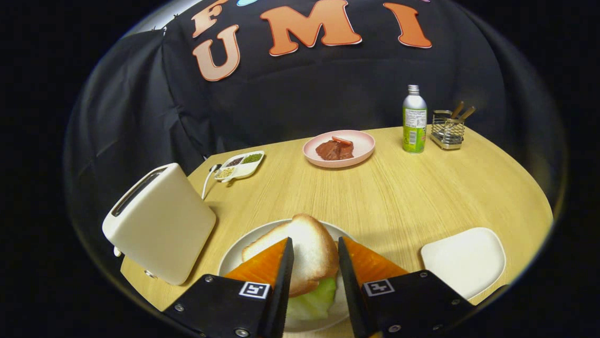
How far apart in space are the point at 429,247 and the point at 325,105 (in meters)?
0.666

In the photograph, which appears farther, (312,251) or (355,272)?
(312,251)

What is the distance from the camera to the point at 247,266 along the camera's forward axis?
0.095 metres

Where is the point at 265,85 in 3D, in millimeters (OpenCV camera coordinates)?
(-158, -418, 672)

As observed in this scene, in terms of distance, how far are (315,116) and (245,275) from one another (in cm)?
71.7

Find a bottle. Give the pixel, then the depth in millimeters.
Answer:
(414, 121), 345 millimeters

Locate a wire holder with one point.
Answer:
[447, 130]

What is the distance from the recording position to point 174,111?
2.502ft

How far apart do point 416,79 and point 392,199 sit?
1.979ft

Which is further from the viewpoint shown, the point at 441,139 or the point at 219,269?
the point at 441,139

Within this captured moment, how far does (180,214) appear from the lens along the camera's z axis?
0.731 ft

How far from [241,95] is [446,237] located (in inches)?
35.93

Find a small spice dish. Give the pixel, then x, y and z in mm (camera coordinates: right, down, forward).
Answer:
(240,165), at (-191, -13, 536)

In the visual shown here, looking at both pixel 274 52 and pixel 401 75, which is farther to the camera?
pixel 274 52

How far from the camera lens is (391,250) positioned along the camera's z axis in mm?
191

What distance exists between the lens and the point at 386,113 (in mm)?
620

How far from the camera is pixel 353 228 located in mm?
251

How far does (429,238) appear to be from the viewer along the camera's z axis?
7.06 inches

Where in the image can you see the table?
[393,195]

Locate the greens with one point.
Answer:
(314, 301)

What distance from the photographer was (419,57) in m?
0.416

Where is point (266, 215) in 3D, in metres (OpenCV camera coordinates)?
(-0.067, 0.105, 0.326)

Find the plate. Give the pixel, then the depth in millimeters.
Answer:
(235,255), 209 millimeters
